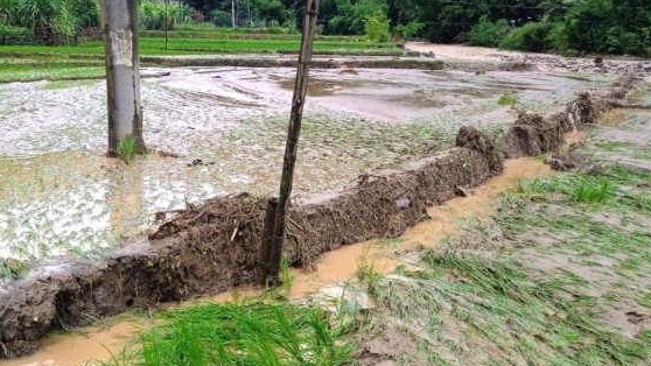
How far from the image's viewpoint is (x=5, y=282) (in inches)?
110

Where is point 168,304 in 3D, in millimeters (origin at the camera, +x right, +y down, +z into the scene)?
(-852, 661, 3288)

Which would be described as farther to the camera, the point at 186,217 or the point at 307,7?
the point at 186,217

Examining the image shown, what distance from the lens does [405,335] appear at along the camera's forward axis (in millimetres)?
2720

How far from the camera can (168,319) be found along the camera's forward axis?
305 centimetres

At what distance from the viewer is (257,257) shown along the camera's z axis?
3.58 m

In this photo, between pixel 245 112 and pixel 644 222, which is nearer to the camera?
pixel 644 222

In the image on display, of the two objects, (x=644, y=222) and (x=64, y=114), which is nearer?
(x=644, y=222)

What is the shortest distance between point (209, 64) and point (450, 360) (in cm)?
2013

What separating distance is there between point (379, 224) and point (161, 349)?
2.38 meters

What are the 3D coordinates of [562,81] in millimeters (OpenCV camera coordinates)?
(7541, -3247, 19405)

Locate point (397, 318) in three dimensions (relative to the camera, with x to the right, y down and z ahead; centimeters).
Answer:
(34, 65, 293)

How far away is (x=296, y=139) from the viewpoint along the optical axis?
3.32 m

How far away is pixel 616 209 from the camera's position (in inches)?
195

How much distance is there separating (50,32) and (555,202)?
25.2m

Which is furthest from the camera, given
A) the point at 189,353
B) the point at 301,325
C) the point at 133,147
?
the point at 133,147

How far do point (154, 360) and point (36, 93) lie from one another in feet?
33.5

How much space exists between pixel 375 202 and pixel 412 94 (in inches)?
399

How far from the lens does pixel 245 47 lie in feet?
94.0

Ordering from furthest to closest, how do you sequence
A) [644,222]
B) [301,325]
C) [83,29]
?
[83,29] > [644,222] > [301,325]

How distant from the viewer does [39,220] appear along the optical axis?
3.95 metres

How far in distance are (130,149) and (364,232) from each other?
2.77 m

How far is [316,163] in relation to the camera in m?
6.20
